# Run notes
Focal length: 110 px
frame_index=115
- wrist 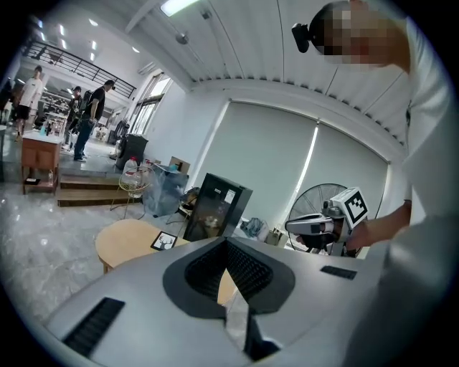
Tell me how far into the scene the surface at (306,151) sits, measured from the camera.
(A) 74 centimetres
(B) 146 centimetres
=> (B) 146 centimetres
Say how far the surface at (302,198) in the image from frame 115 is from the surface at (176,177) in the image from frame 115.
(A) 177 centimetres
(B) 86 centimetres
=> (A) 177 centimetres
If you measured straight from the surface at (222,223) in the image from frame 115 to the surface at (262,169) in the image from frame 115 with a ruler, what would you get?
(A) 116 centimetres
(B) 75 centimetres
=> (A) 116 centimetres
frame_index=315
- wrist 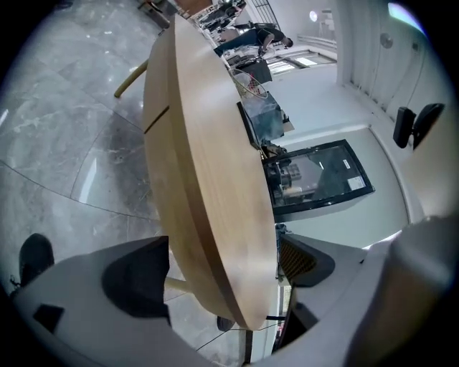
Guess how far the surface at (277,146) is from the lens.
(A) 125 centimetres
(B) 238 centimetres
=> (A) 125 centimetres
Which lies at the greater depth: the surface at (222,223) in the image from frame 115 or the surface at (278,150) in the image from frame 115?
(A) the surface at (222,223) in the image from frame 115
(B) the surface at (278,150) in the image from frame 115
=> (B) the surface at (278,150) in the image from frame 115
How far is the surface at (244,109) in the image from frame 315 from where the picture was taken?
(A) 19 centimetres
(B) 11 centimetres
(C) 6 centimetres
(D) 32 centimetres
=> (D) 32 centimetres
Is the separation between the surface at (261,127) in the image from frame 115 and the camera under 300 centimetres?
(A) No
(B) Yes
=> (B) Yes
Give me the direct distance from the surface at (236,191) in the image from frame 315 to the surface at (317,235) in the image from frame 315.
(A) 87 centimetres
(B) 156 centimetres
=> (B) 156 centimetres
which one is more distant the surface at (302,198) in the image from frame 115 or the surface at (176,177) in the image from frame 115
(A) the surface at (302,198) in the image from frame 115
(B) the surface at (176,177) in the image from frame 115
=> (B) the surface at (176,177) in the image from frame 115
